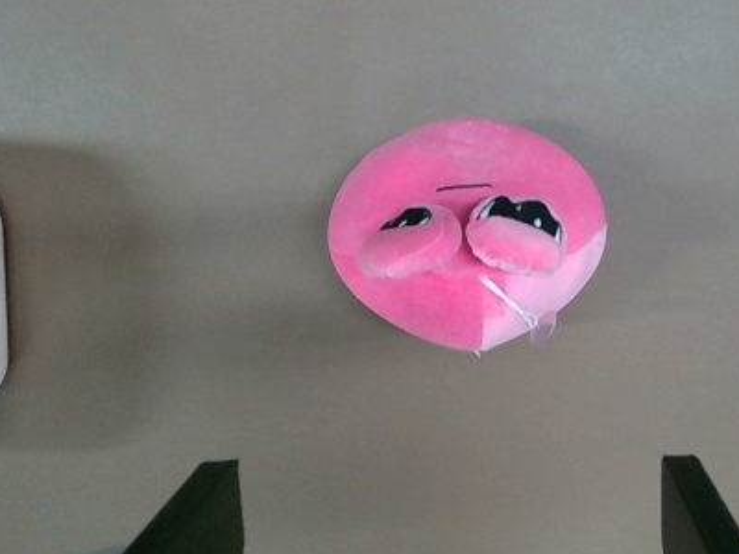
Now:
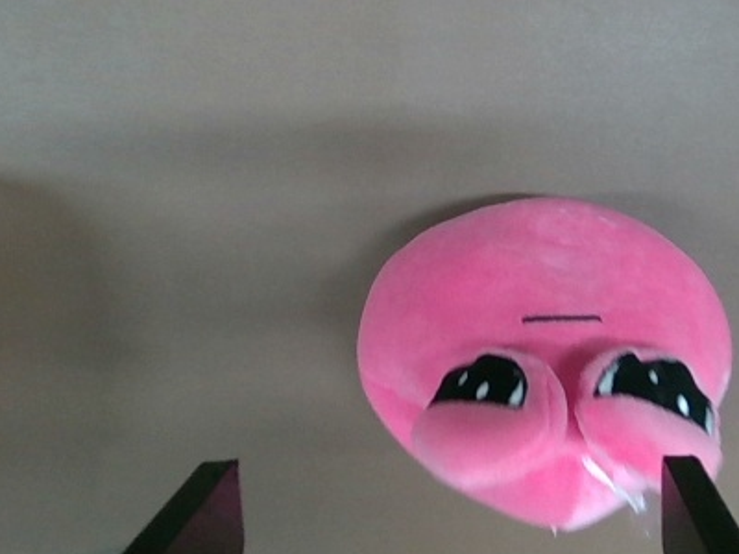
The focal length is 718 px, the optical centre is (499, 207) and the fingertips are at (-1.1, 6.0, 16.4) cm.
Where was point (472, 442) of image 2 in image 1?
[390, 245]
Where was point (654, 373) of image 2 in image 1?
[520, 207]
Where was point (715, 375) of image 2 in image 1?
[585, 232]
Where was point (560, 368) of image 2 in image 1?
[459, 213]
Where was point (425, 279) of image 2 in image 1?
[370, 174]
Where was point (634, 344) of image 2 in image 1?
[511, 196]
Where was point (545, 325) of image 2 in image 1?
[452, 192]
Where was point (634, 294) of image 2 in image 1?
[518, 171]
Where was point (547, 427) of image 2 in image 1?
[442, 235]
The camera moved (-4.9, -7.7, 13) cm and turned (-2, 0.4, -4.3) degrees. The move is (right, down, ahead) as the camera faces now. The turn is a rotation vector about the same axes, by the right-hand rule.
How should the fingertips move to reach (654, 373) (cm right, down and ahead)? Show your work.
Match in image 1: (520, 207)
Lens distortion: small
Without the rotation = (520, 207) rotated by (2, -0.4, 4.3) degrees = (516, 183)
Shift in y = 183 - 373 = -190 px
Pixels from centre = 183 - 207 = -24 px
Depth = (focal length * move down - pixels from centre * move ahead) / shift = (718 * (-7.7) - (-24) * 13) / (-190) = (-5528.6 - (-312)) / (-190) = -5216.6 / (-190) = 27.5 cm
Right of the camera = (x - centre x) * depth / focal length = (654 - 499) * 27.5 / 718 = 5.9 cm
Down from the camera = (y - centre y) * depth / focal length = (373 - 207) * 27.5 / 718 = 6.4 cm
From the fingertips = (right, down, depth) - fingertips = (5.9, 6.4, 27.5) - (-1.1, 6.0, 16.4) = (7.0, 0.4, 11.1) cm
Would the fingertips close on that exact spot? no
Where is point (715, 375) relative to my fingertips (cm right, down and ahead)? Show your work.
Match in image 1: (585, 232)
Lens distortion: small
Without the rotation = (585, 232) rotated by (2, -0.4, 4.3) degrees = (579, 213)
Shift in y = 213 - 375 = -162 px
Pixels from centre = 213 - 207 = 6 px
Depth = (focal length * move down - pixels from centre * move ahead) / shift = (718 * (-7.7) - 6 * 13) / (-162) = (-5528.6 - 78) / (-162) = -5606.6 / (-162) = 34.6 cm
Right of the camera = (x - centre x) * depth / focal length = (715 - 499) * 34.6 / 718 = 10.4 cm
Down from the camera = (y - centre y) * depth / focal length = (375 - 207) * 34.6 / 718 = 8.1 cm
From the fingertips = (right, down, depth) - fingertips = (10.4, 8.1, 34.6) - (-1.1, 6.0, 16.4) = (11.5, 2.1, 18.2) cm
Would the fingertips close on that exact spot? no
